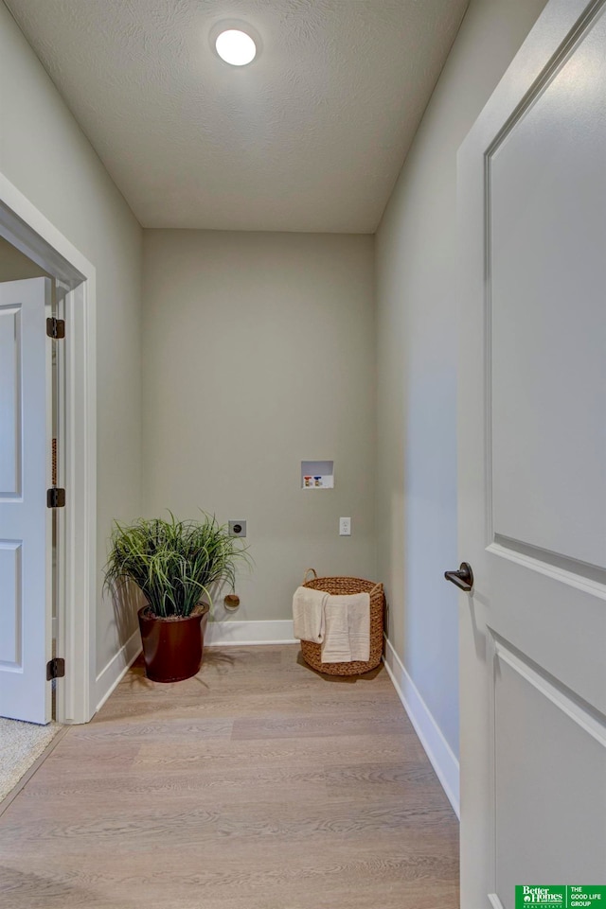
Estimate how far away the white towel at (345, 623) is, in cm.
221.1
